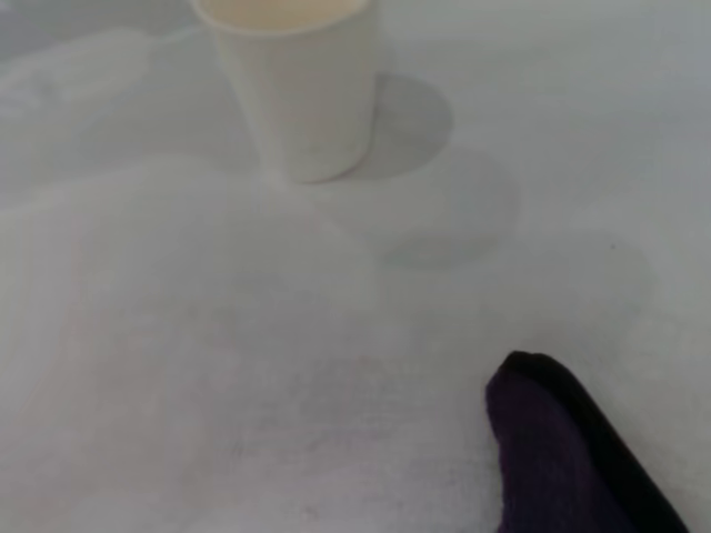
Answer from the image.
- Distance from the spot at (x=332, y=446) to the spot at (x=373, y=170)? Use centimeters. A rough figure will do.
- 13 cm
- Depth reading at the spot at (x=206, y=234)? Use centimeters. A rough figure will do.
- 28 cm
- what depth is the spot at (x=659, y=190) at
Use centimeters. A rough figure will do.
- 28 cm
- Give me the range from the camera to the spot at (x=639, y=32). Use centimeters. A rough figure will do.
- 34 cm
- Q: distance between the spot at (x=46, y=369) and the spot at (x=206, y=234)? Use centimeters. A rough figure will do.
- 8 cm
